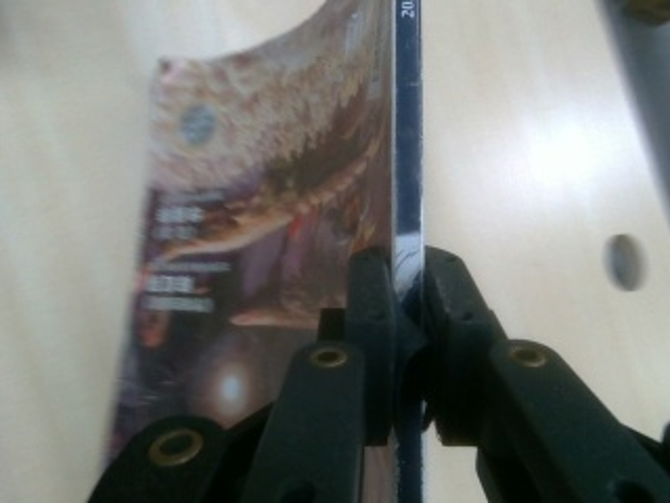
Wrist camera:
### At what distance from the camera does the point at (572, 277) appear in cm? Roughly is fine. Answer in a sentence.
It's roughly 35 centimeters from the lens.

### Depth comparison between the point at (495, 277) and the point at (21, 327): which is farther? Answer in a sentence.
I'd go with the point at (495, 277).

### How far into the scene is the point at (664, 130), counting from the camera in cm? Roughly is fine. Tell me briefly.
153 centimeters from the camera.

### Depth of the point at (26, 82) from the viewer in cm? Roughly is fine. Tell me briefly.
Depth: 22 centimeters.

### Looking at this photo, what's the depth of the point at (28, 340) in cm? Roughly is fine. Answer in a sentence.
It's about 20 centimeters away.

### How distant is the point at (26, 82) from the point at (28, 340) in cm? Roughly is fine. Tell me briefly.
Just about 12 centimeters.

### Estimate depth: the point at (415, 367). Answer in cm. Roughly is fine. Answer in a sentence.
I'd say 8 centimeters.

